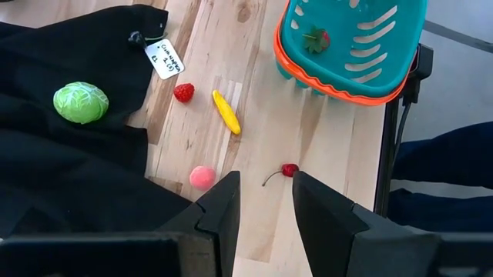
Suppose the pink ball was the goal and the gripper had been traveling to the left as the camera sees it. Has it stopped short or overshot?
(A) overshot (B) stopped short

(B)

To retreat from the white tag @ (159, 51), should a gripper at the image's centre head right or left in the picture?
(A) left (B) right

(B)

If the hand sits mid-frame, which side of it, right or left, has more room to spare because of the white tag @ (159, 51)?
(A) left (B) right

(B)

